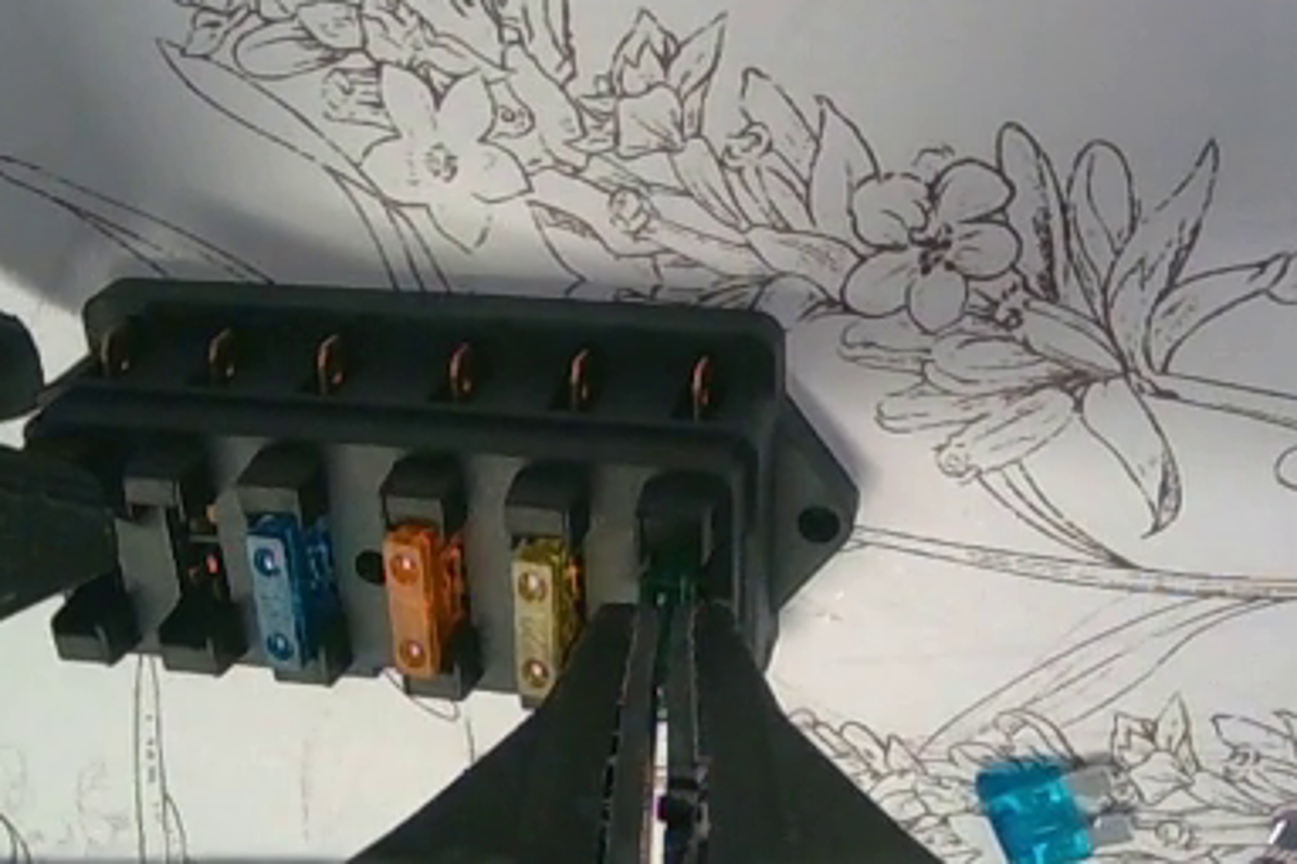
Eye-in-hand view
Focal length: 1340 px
* **the small blue fuse near (1048, 811) grip opening:** 18 mm
* **the small blue fuse near (1048, 811) depth:** 194 mm
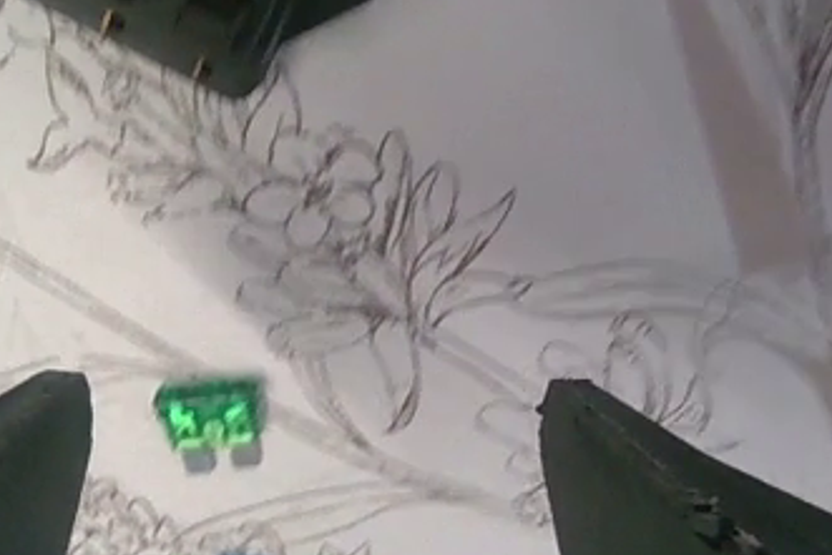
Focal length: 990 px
* **the green fuse grip opening:** 19 mm
* **the green fuse depth:** 185 mm
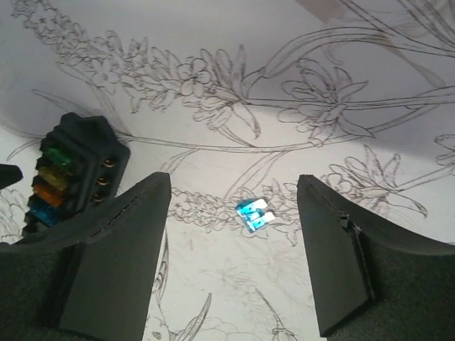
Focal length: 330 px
* **the small blue fuse near (253, 212) depth:** 200 mm
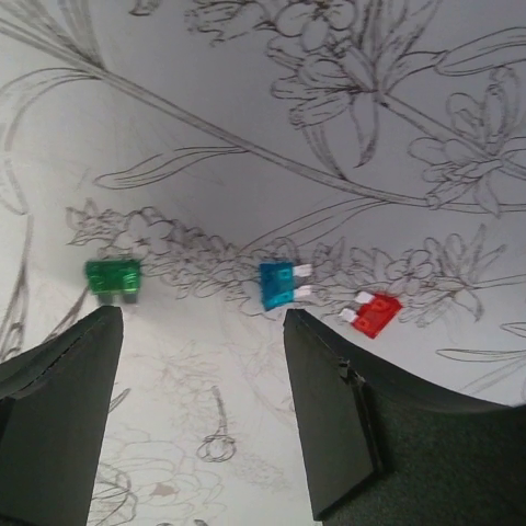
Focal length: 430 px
* **the green fuse near (112, 276) depth:** 150 mm
